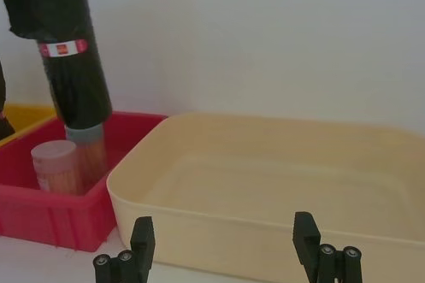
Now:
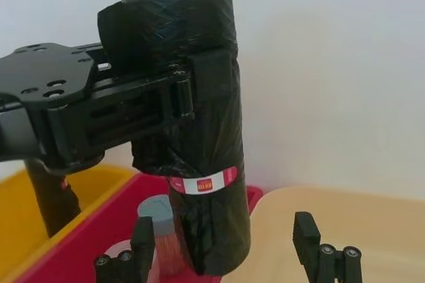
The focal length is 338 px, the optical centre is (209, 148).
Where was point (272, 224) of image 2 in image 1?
[175, 143]
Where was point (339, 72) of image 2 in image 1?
[217, 18]
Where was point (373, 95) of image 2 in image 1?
[242, 35]
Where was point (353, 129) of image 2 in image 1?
[232, 64]
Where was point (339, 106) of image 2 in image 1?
[220, 46]
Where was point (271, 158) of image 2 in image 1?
[175, 93]
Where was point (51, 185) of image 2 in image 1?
out of view
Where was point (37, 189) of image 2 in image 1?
out of view
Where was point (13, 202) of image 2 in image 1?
out of view
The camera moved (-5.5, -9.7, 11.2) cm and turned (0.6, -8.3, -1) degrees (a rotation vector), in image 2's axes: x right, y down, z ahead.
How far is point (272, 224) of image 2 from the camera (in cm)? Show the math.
Match in image 1: (175, 143)
Lens distortion: small
With the camera's turn undone = (175, 143) rotated by (-0.6, 8.3, 1) degrees = (224, 146)
Parallax in y = 146 - 224 = -78 px
Pixels from centre = 146 - 148 = -2 px
Depth = (focal length * move down - pixels from centre * move ahead) / parallax = (338 * (-9.7) - (-2) * 11.2) / (-78) = (-3278.6 - (-22.4)) / (-78) = -3256.2 / (-78) = 41.7 cm
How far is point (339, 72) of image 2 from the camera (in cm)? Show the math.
Match in image 1: (217, 18)
Lens distortion: small
With the camera's turn undone = (217, 18) rotated by (-0.6, 8.3, 1) degrees = (269, 21)
Parallax in x = 269 - 339 = -70 px
Pixels from centre = 269 - 209 = 60 px
Depth = (focal length * move right - pixels from centre * move ahead) / parallax = (338 * (-5.5) - 60 * 11.2) / (-70) = (-1859 - 672) / (-70) = -2531 / (-70) = 36.2 cm
